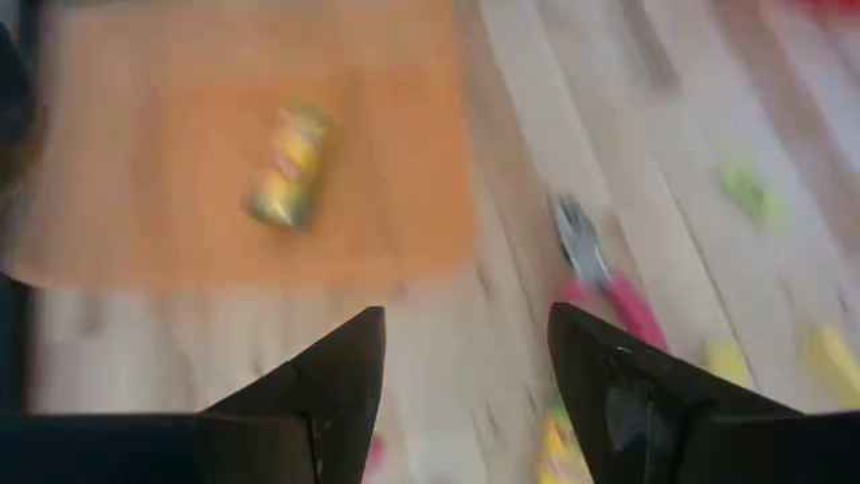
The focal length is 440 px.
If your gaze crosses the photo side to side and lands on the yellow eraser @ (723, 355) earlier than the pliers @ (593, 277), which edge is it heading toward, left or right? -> left
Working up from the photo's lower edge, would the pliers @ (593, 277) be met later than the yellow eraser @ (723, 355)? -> yes
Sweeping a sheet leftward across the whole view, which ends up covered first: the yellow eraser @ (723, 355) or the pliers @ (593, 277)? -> the yellow eraser
